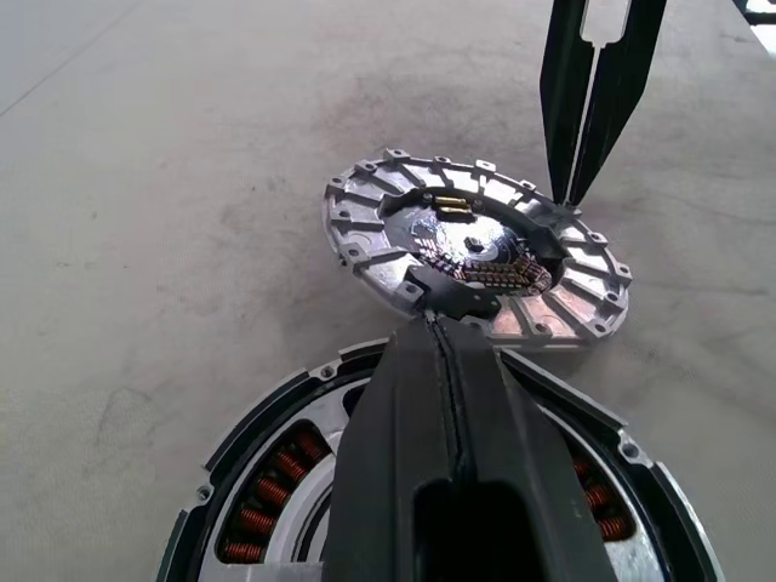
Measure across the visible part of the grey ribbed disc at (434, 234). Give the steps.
Physical size ≈ 9.4 cm
Edges: (323, 200), (629, 295)
Size in the image = √((629 - 323)² + (295 - 200)²) = 320 px
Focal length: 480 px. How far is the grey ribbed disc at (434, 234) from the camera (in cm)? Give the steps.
Distance from the camera = focal length · physical size / size in the image = 480 · 9.4 / 320 = 14.1 cm
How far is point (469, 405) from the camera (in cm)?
6.7
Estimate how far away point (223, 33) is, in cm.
28.7
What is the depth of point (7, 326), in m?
0.153
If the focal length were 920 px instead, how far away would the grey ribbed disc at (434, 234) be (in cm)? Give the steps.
Distance from the camera = focal length · physical size / size in the image = 920 · 9.4 / 320 = 27.0 cm
